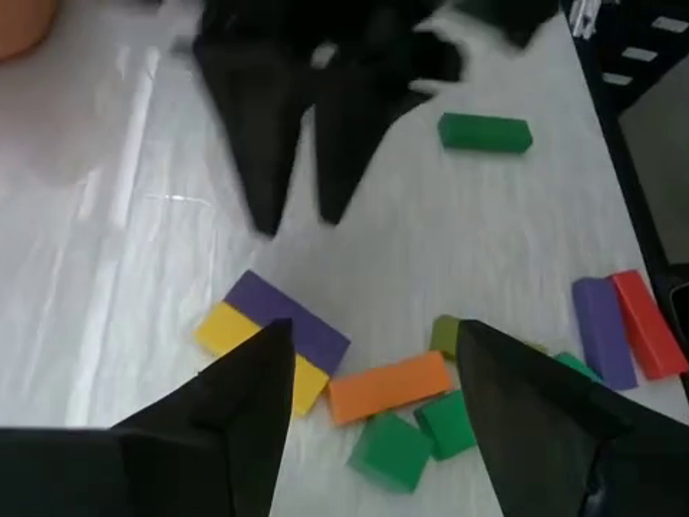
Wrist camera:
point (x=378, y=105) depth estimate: 212 mm
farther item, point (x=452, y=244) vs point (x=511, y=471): point (x=452, y=244)
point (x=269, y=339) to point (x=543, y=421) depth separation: 22 mm
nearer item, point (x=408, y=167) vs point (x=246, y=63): point (x=246, y=63)
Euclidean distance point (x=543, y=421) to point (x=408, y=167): 305 mm
